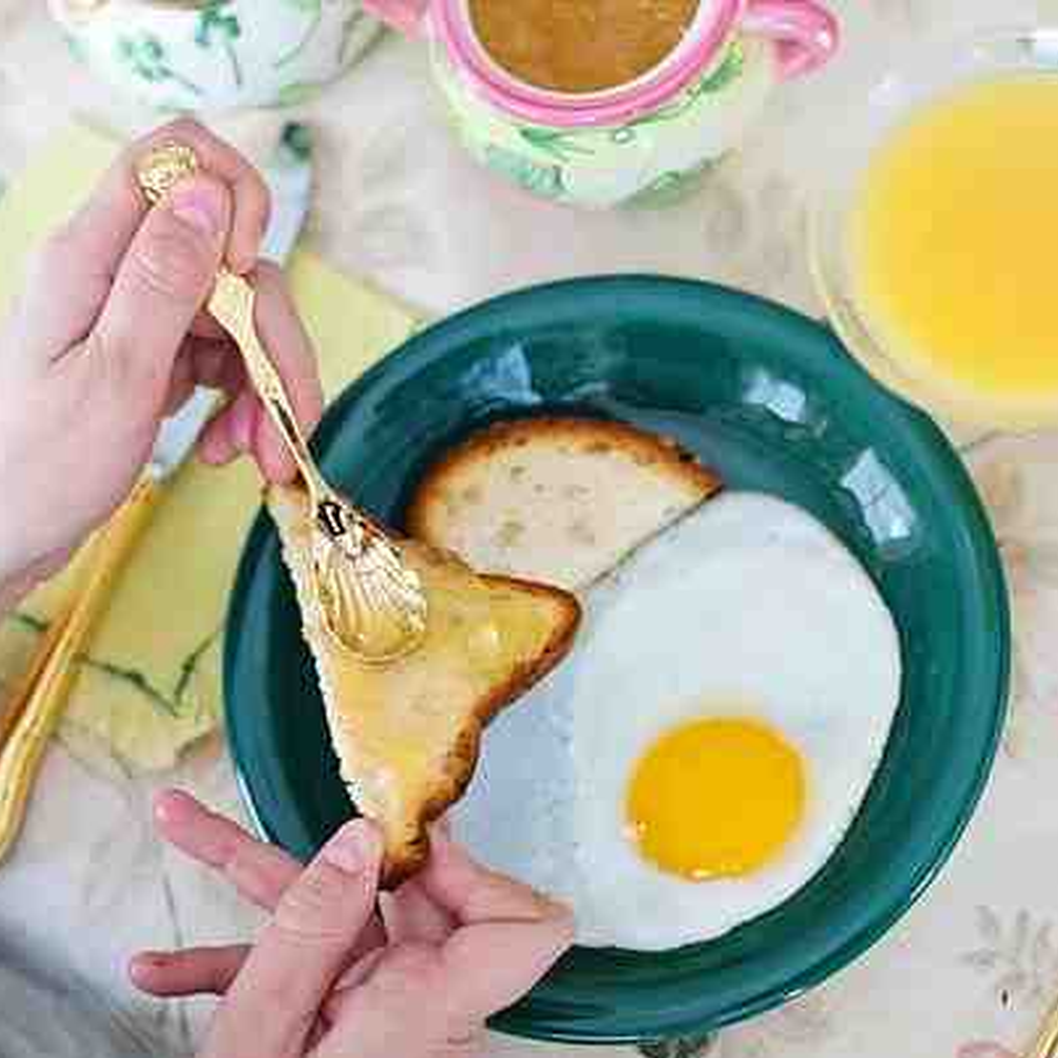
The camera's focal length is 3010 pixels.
What depth does the camera see the glass of orange juice at (1032,230) at in centimeters?
Answer: 85.1 cm
What depth does the camera see the slice of toast at (425,688) at in centimeters?
Answer: 81.7 cm
What depth does the camera see the gold butter knife at (103,561) at in centimeters?
Answer: 87.4 cm
What depth does the camera see the teal ceramic plate at (754,440) at in centimeters?
Answer: 86.6 cm
What depth does the camera see the yellow cloth napkin at (188,527) at in centimeters?
Answer: 88.4 cm
What depth does the camera see the fried egg at (696,730) at in centimeters?
Answer: 83.6 cm
is the fried egg at (696,730) over 20 cm wide
(Y/N)
Answer: N
Tell me how wide the teal ceramic plate at (754,440) is. Use centimeters.
Answer: 20.7 cm
